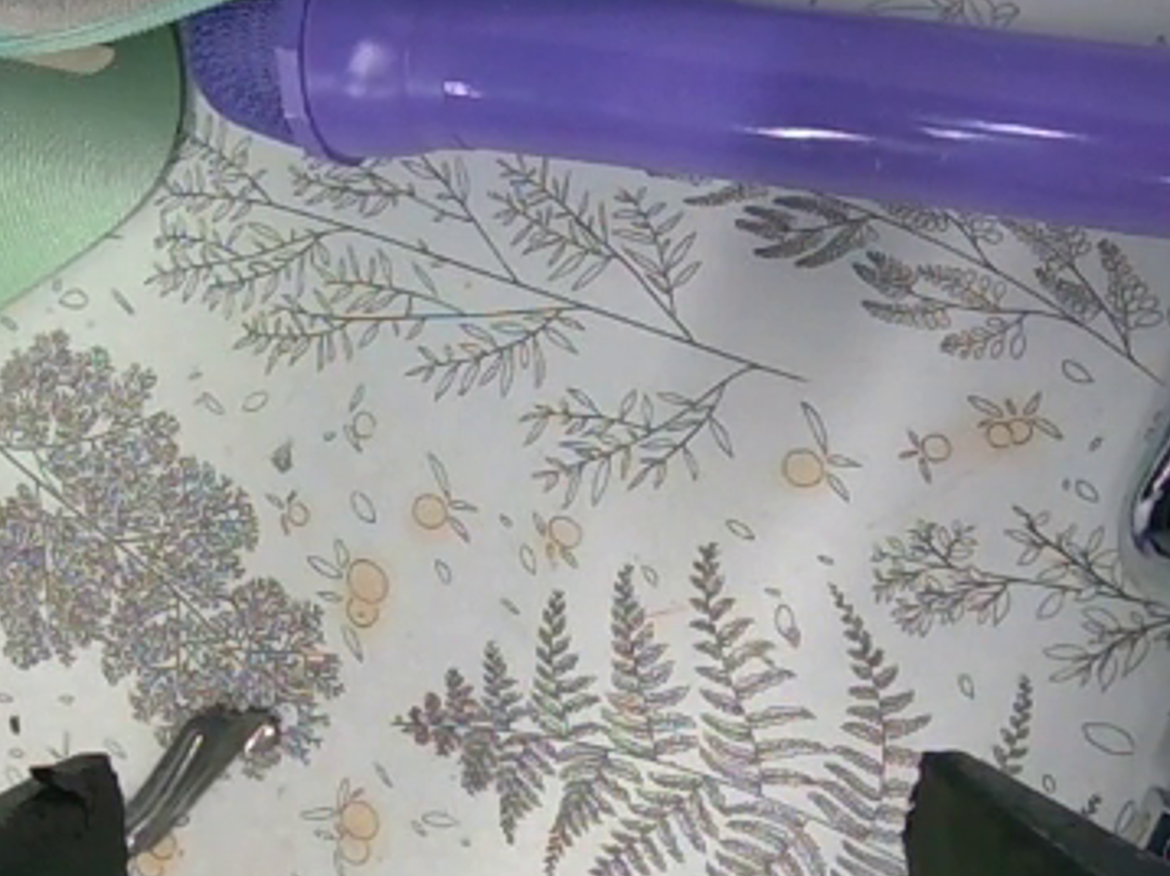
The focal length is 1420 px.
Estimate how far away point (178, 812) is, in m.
0.369
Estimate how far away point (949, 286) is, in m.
0.287
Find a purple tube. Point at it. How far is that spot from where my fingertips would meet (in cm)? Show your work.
Where the fingertips would meet: pixel (515, 782), depth ≈ 14.9 cm
Purple tube: pixel (436, 53), depth ≈ 27.6 cm
Ahead = object depth − fingertip depth = 27.6 − 14.9 = 12.7 cm
Right of the fingertips ≈ -1.6 cm
Down from the fingertips ≈ -12.7 cm
Distance = √(ahead² + right² + down²) = √(12.7² + (-1.6)² + (-12.7)²) = 18.0 cm
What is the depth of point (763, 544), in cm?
30.8
